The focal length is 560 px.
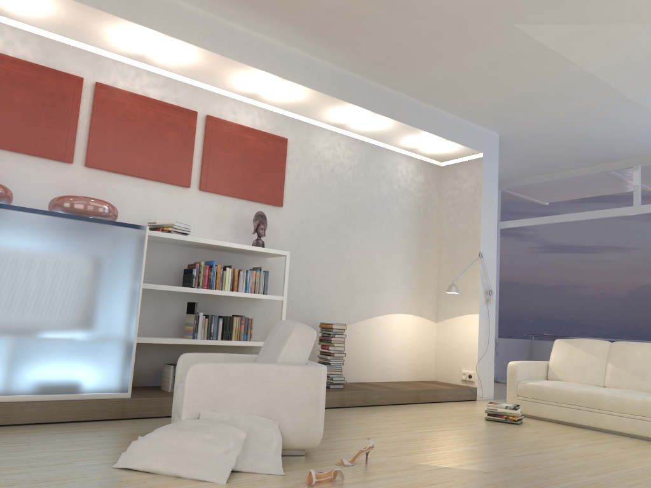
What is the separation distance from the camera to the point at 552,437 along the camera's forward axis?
16.0ft

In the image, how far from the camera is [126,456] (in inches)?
124

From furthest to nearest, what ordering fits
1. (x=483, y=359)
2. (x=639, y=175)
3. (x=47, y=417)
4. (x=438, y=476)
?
1. (x=639, y=175)
2. (x=483, y=359)
3. (x=47, y=417)
4. (x=438, y=476)

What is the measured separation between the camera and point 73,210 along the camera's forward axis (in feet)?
14.6

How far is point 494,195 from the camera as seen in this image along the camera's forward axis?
301 inches

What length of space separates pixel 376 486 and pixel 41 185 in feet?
12.2

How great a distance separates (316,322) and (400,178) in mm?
2344

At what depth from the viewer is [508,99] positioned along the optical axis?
6.61 meters

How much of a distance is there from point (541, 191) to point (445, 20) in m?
6.23

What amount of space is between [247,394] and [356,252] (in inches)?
147

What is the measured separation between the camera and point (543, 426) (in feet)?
17.9

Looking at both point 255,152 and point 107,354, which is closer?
point 107,354

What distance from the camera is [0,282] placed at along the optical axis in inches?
158

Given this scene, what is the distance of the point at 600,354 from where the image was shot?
19.8ft

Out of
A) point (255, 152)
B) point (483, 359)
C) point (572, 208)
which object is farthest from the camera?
point (572, 208)

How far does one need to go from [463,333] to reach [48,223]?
5.19 metres

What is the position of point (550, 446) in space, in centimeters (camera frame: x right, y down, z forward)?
(179, 160, 447)

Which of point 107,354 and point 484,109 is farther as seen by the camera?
point 484,109

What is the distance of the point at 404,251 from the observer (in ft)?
24.6

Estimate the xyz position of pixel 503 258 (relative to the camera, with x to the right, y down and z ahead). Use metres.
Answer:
(4.24, 0.34, 13.44)

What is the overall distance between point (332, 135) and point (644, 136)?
421cm

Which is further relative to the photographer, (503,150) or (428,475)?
(503,150)

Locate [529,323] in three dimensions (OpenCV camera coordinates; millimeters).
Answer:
(4736, 1840, 13105)
